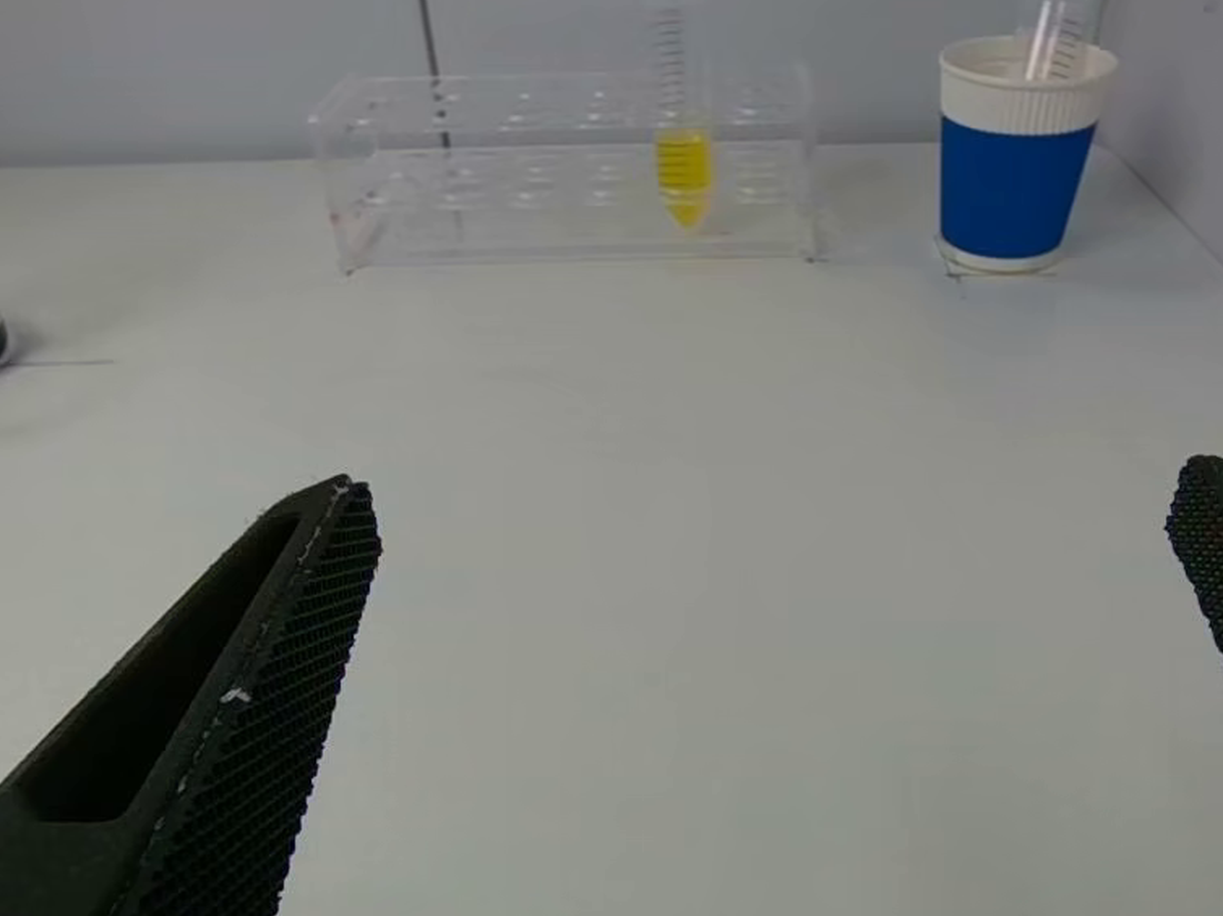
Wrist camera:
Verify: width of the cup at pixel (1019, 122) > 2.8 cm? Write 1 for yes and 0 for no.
1

